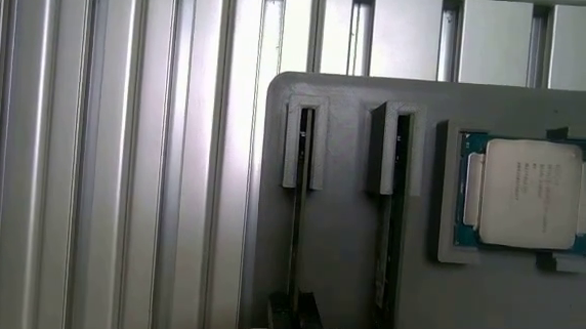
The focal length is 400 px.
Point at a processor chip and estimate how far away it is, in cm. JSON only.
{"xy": [531, 194], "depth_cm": 15.6}
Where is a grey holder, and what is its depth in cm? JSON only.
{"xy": [341, 242], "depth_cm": 17.3}
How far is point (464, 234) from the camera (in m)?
0.161
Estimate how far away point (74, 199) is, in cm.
18.5
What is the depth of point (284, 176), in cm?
15.4
